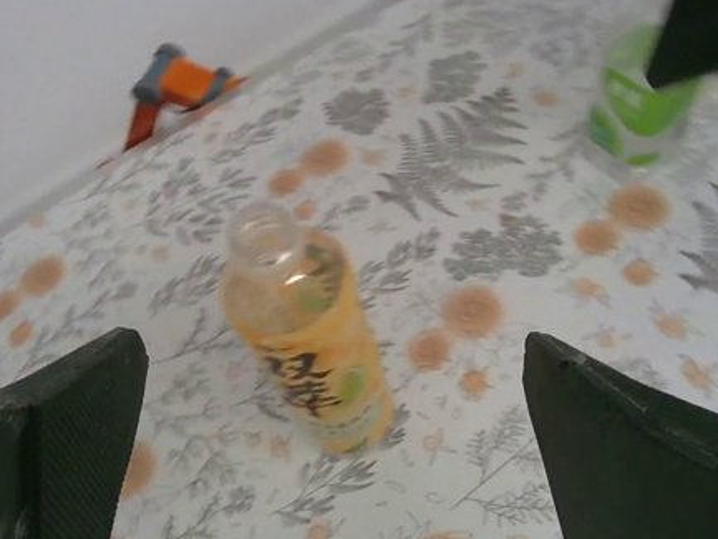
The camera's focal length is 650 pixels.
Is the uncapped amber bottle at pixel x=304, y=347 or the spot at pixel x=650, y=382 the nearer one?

uncapped amber bottle at pixel x=304, y=347

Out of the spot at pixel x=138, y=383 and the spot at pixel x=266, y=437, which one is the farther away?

spot at pixel x=266, y=437

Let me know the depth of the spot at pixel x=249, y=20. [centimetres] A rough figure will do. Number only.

63

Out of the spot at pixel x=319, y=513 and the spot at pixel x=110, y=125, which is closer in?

spot at pixel x=319, y=513

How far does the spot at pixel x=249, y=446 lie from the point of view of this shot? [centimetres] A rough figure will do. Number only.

43

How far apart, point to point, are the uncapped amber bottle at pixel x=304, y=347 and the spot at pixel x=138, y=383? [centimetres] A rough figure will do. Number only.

15

